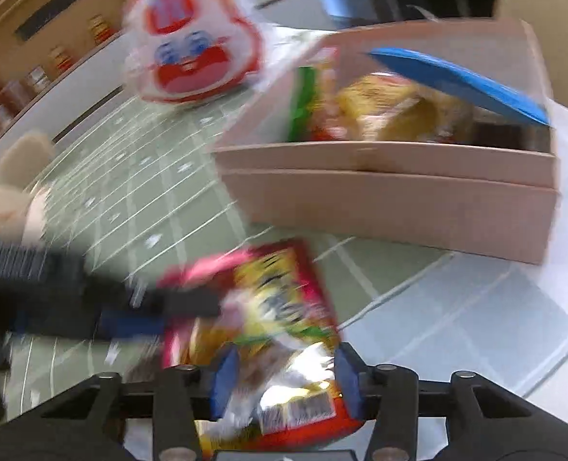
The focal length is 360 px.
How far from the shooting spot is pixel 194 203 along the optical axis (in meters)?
0.320

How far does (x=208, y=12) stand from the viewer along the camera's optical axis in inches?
16.54

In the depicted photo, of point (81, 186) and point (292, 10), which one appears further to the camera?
point (292, 10)

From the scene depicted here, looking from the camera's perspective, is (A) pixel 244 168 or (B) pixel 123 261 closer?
(A) pixel 244 168

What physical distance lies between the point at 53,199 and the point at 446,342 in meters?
0.671

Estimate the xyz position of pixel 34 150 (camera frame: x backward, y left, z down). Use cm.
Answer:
(-97.9, 83.6, -29.2)

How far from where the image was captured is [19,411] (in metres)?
0.232

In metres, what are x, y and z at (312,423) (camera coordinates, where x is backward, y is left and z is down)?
(-0.127, -0.011, 0.076)

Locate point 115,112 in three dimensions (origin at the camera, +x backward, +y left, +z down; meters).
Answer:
(-0.675, 0.354, -0.257)

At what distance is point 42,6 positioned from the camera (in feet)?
3.669

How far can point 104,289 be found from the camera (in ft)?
0.404

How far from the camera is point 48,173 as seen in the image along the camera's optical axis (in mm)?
672

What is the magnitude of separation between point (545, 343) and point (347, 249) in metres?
0.123

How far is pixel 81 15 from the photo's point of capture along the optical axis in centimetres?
121.8

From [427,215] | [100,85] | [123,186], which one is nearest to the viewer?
[427,215]

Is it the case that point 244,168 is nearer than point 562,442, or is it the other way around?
point 562,442

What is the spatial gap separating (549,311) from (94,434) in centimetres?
18.2

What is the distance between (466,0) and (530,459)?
8.380 feet

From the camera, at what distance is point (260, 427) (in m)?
0.131

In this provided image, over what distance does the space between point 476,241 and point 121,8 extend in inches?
67.14

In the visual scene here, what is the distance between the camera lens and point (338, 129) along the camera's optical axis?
24.3 centimetres

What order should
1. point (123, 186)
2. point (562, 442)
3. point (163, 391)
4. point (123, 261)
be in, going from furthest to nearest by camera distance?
point (123, 186) > point (123, 261) > point (163, 391) > point (562, 442)

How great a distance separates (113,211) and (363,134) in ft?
1.034
